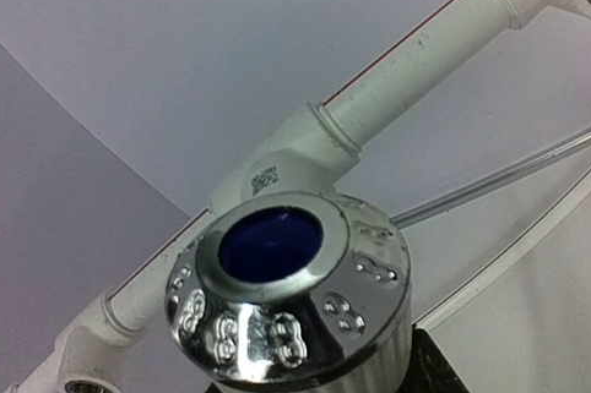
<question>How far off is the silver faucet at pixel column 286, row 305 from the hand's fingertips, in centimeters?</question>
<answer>Approx. 4.8 centimeters</answer>
